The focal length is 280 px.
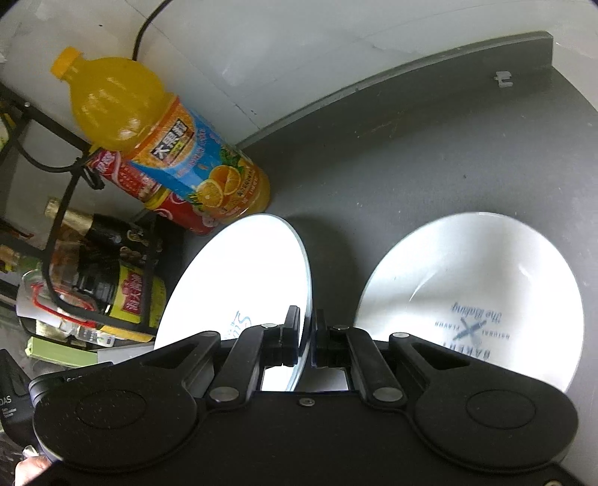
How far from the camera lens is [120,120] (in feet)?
0.563

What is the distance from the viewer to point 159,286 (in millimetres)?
322

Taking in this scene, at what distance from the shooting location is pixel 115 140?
0.184 metres

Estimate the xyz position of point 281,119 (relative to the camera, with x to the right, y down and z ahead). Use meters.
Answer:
(-0.032, -0.149, 0.304)

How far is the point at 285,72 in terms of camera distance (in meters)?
0.250

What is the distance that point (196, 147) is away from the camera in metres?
0.230

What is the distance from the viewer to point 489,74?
229mm

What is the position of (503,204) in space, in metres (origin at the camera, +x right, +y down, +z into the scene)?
(0.169, -0.036, 0.196)

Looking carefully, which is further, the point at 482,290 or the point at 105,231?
the point at 105,231

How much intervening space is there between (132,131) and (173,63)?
0.314 feet

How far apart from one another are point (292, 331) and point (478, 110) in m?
0.295

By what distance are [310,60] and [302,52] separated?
14mm

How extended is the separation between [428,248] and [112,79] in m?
0.285

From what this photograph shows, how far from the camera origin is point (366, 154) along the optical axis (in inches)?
11.30

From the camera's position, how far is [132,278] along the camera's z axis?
0.287 m

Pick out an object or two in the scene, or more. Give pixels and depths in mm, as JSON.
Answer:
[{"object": "dark counter", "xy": [429, 150], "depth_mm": 250}, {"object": "white bowl", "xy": [475, 283], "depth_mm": 187}]

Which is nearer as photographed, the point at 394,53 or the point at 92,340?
the point at 394,53
